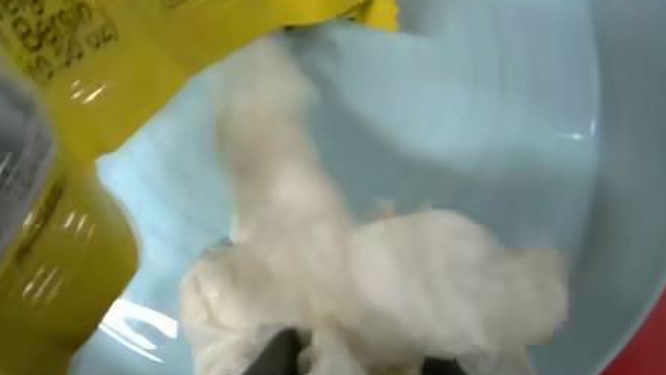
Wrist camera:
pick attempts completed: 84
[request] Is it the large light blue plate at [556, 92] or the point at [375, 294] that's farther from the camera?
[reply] large light blue plate
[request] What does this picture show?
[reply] A blurry close-up of crumpled off-white material and shiny yellow packaging on a light blue dish, with a bit of red at the lower right.
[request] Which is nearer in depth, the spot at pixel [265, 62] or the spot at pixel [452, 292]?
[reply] spot at pixel [452, 292]
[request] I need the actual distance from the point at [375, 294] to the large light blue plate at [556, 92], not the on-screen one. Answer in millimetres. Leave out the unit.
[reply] 71
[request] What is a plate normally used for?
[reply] It's normally used for holding or serving food.
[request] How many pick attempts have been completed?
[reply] 84 pick attempts
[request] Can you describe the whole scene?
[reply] A light blue dish fills most of the view, with a crumpled off-white, soft-looking mass on it. Shiny yellow packaging with dark print covers the left side and part of the top, and a red patch shows at the lower right corner. Dark tips poke in at the bottom edge, and the image is quite blurred.
